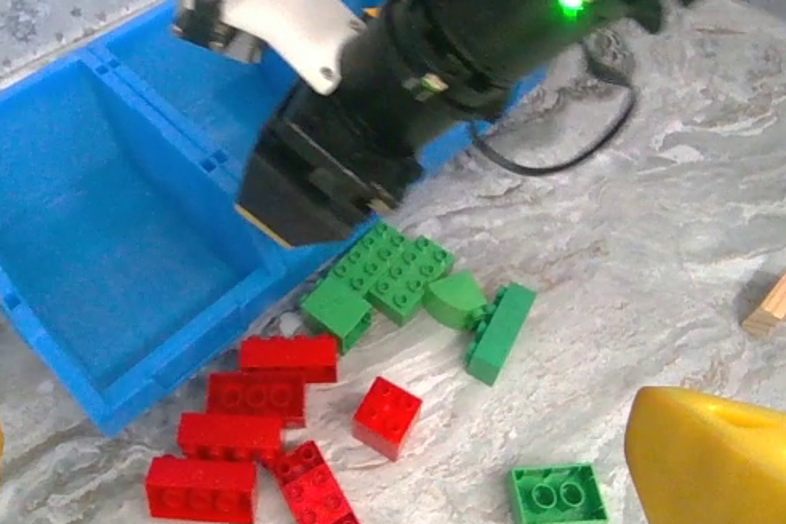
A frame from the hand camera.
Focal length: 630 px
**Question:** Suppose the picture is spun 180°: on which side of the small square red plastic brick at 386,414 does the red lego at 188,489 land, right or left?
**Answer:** Right.

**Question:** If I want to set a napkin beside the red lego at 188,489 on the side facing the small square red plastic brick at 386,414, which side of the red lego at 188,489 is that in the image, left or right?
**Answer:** Right.

